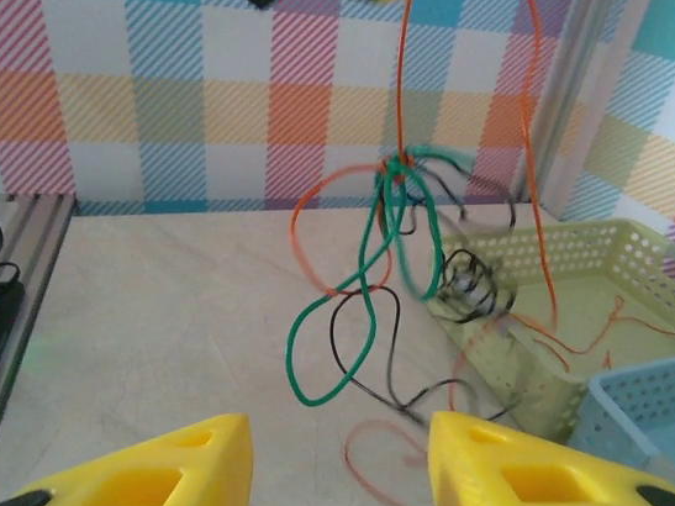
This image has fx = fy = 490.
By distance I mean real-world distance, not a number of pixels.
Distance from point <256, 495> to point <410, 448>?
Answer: 4.8 inches
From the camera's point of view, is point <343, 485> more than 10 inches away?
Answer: yes
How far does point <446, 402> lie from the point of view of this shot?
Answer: 16.5 inches
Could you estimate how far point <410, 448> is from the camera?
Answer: 14.9 inches
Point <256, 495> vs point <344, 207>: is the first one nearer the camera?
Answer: yes
